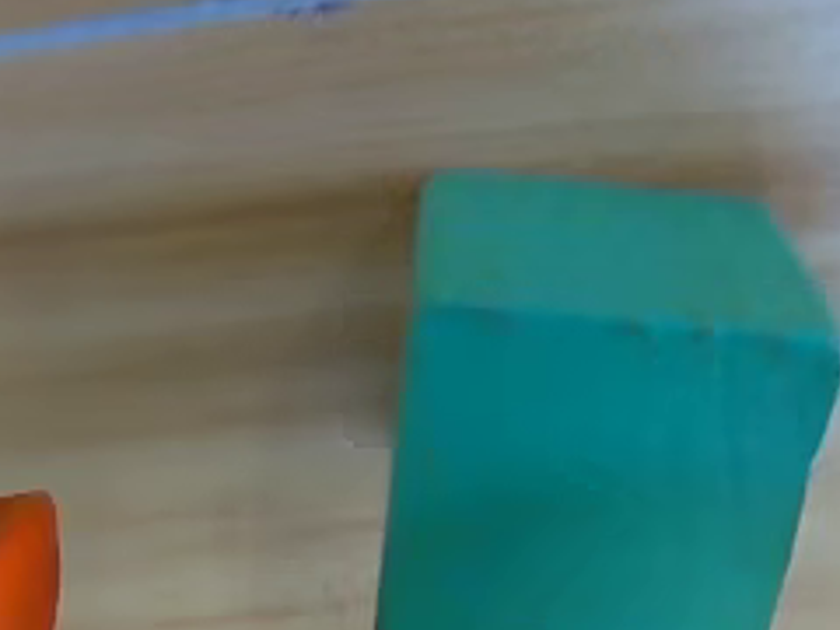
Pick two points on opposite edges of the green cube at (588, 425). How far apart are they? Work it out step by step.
Real size ≈ 4.0 cm
Edges: (401, 407), (818, 449)
Size in the image = √((818 - 401)² + (449 - 407)²) = 419 px
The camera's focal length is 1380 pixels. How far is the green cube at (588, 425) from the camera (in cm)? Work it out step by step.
Distance from the camera = focal length · real size / size in the image = 1380 · 4.0 / 419 = 13.2 cm
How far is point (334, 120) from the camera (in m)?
0.16
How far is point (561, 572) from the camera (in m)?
0.14
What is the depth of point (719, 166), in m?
0.16
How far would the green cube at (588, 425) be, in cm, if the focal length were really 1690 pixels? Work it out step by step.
Distance from the camera = focal length · real size / size in the image = 1690 · 4.0 / 419 = 16.1 cm
